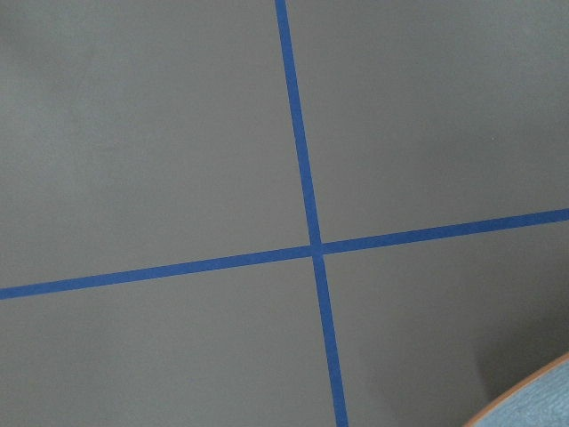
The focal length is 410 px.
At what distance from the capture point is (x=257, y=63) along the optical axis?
15.52 inches

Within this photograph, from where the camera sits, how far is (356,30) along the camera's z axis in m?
0.388

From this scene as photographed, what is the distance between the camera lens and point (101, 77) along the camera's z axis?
409 millimetres

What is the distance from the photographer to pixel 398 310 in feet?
1.172

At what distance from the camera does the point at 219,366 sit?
0.367m

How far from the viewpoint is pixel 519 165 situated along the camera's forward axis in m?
0.360

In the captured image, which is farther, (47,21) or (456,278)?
(47,21)

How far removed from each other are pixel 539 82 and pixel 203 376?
15.68 inches

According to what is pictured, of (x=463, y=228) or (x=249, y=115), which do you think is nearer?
(x=463, y=228)

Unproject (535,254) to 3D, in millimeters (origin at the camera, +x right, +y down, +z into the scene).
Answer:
(214, 34, 351)

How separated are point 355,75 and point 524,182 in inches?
7.00

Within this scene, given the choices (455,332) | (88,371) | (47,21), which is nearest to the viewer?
(455,332)

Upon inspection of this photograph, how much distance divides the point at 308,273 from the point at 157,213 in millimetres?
152

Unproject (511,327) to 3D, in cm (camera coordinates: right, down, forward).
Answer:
(19.1, 9.5, 34.7)

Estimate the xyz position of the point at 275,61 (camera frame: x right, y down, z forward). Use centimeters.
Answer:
(-0.9, -14.6, 39.3)

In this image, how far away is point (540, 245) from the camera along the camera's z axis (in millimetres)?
352

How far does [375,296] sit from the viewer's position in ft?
1.183

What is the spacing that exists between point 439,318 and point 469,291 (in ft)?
0.113

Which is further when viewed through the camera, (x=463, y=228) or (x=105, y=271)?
(x=105, y=271)

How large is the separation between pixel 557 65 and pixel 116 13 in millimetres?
422

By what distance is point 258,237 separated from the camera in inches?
14.81

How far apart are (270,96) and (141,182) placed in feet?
0.483

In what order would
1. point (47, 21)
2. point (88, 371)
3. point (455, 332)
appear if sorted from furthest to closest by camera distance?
point (47, 21) → point (88, 371) → point (455, 332)
